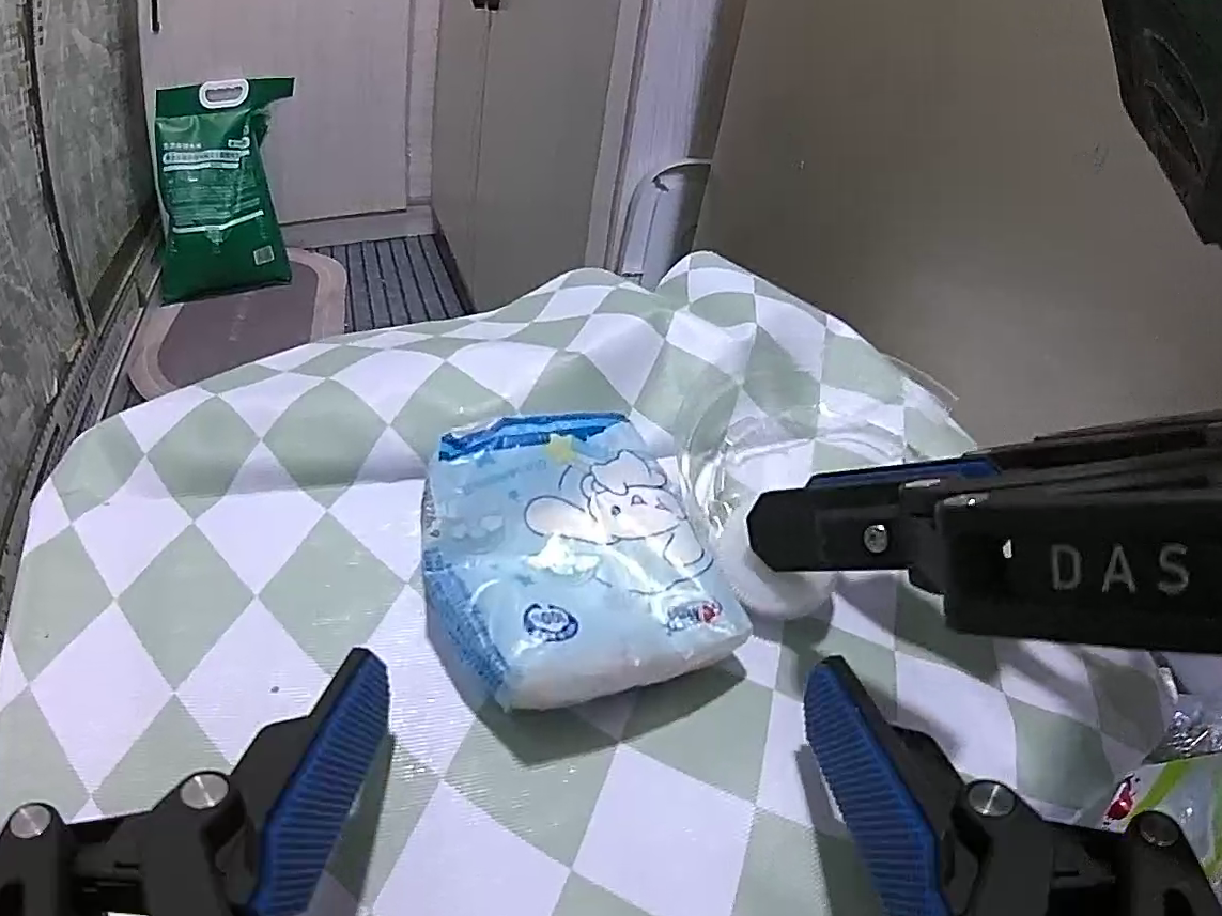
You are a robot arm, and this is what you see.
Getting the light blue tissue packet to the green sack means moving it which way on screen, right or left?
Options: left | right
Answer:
left
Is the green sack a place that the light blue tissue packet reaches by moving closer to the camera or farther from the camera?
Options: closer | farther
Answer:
farther
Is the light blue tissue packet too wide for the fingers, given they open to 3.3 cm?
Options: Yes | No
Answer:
Yes
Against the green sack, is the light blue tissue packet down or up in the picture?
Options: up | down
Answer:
down
